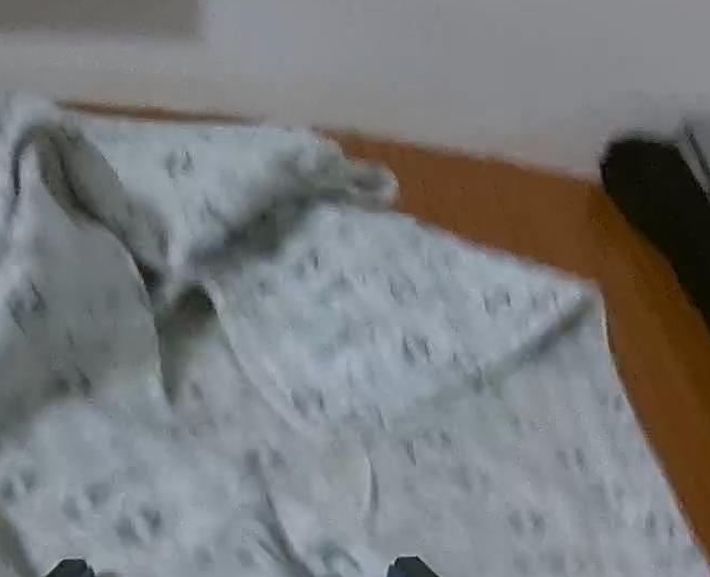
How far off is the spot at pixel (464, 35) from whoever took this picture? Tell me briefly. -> Along the camera's viewing axis, the spot at pixel (464, 35) is 396 mm out.
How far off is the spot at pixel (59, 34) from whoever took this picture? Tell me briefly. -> Along the camera's viewing axis, the spot at pixel (59, 34) is 386 mm out.
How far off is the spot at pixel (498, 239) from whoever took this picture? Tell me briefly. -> Along the camera's viewing axis, the spot at pixel (498, 239) is 355 mm out.
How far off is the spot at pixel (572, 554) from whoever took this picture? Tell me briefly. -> Along the camera's viewing axis, the spot at pixel (572, 554) is 197 mm out.
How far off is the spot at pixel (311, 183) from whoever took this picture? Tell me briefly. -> Along the camera's viewing axis, the spot at pixel (311, 183) is 308 mm out.
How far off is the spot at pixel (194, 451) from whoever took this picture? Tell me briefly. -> Along the camera's viewing axis, the spot at pixel (194, 451) is 195 mm out.
